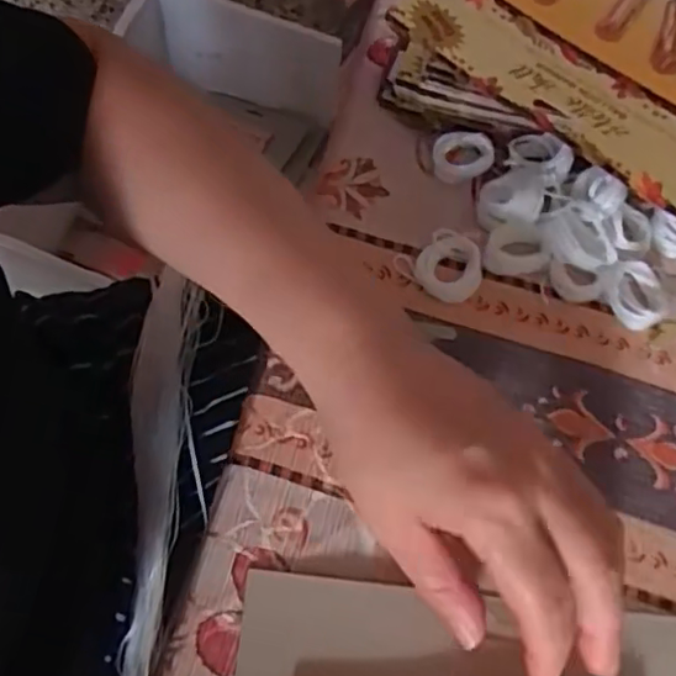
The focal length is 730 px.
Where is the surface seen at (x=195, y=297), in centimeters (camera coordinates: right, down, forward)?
(-10.4, -2.9, 52.4)

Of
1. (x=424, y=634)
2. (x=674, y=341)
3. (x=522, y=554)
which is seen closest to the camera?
(x=522, y=554)

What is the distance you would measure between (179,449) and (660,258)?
0.320m

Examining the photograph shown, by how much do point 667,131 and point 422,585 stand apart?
238 millimetres

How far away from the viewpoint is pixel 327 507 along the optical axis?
31.1 cm

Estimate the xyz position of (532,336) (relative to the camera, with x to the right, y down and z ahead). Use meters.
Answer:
(0.091, -0.001, 0.351)

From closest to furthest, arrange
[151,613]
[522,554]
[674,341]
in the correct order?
[522,554] → [674,341] → [151,613]

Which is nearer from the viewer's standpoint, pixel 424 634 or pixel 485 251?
pixel 424 634

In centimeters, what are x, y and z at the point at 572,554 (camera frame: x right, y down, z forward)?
(8.0, 7.4, 25.9)

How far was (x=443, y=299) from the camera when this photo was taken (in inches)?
13.85

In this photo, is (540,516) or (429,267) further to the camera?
(429,267)

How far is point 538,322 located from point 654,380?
58 millimetres

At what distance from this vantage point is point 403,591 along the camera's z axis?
299mm

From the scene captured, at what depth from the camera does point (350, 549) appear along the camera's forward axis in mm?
305

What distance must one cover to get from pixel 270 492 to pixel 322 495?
22 mm

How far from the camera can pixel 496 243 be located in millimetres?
357

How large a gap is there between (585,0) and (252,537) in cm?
31.2

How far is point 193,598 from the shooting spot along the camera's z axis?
0.292 metres

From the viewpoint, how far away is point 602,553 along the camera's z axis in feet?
0.858

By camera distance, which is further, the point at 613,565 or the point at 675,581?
the point at 675,581

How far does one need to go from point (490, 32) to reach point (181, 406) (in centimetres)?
30.4

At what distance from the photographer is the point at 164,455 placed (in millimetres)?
491

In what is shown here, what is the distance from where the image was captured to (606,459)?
332 millimetres
